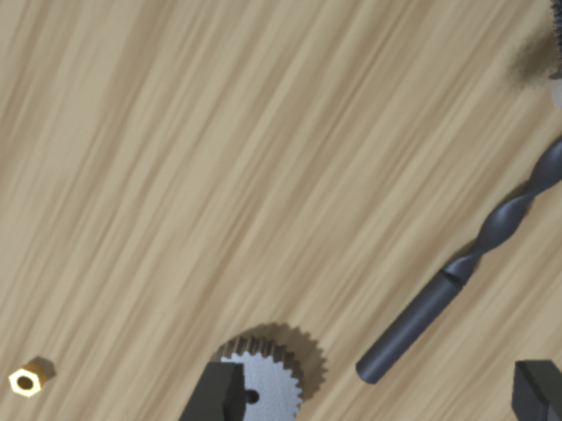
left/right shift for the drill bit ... right 4cm
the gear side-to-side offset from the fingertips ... left 4cm
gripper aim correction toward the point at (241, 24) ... left 5cm / up 8cm
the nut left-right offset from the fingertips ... left 16cm
